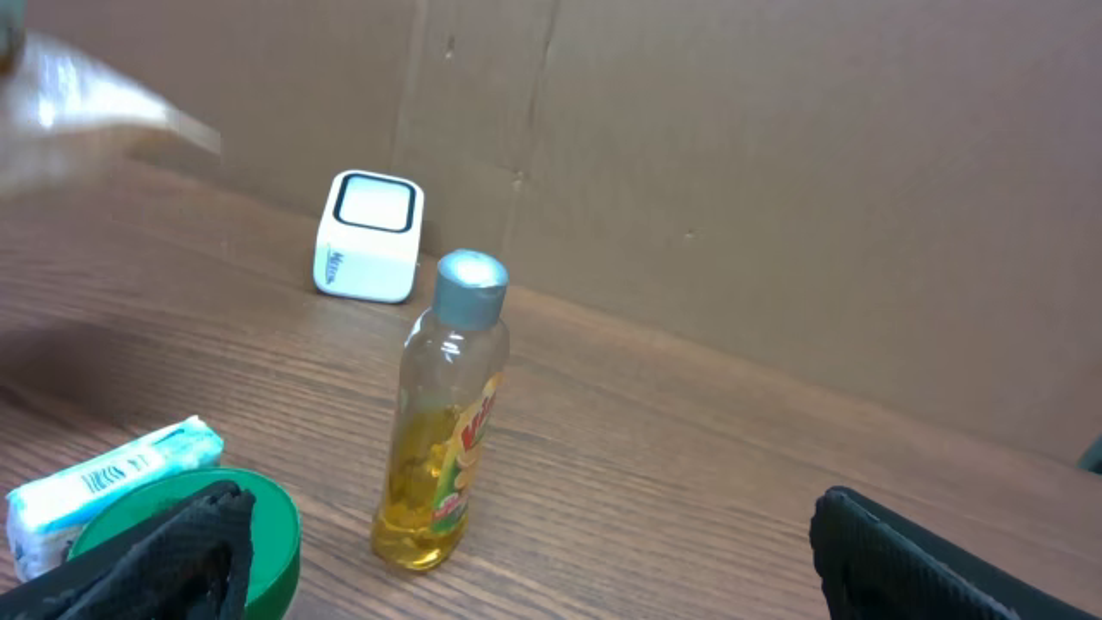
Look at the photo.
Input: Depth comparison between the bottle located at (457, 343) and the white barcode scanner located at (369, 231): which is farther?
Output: The white barcode scanner.
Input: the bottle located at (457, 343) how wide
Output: 40mm.
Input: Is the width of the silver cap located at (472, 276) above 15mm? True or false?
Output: True.
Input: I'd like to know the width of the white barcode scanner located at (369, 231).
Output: 86mm.
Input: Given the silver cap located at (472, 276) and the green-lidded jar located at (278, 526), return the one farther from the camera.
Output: The silver cap.
